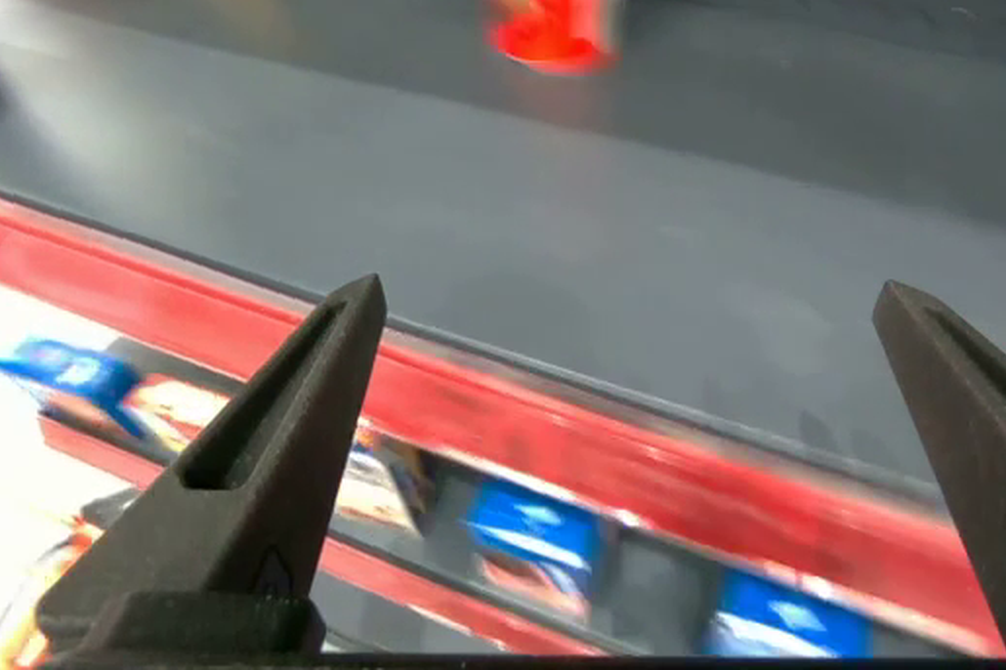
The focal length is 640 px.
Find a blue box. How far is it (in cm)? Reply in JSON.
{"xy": [538, 534], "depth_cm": 45.7}
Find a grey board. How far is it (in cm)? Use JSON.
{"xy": [645, 223], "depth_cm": 29.0}
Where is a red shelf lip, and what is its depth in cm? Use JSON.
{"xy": [850, 545], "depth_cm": 22.6}
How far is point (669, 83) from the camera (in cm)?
35.6
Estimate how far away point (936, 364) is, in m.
0.101
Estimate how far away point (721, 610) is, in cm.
42.6
